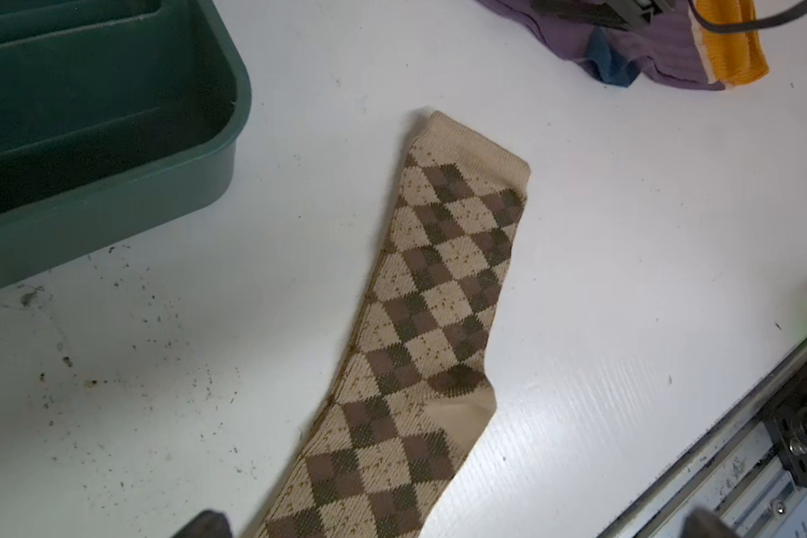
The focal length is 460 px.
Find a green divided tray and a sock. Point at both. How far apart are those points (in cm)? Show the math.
Green divided tray: pixel (28, 82), depth: about 18.0 cm
Sock: pixel (411, 404), depth: about 25.6 cm
Difference in the image plane: about 19.9 cm
Depth difference = 25.6 - 18.0 = 7.6 cm
Straight-line distance = sqrt(difference in the image plane^2 + depth difference^2) = sqrt(19.9^2 + 7.6^2) = 21.3 cm
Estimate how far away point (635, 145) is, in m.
0.372
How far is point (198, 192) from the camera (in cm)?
20.5
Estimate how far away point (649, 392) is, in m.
0.338
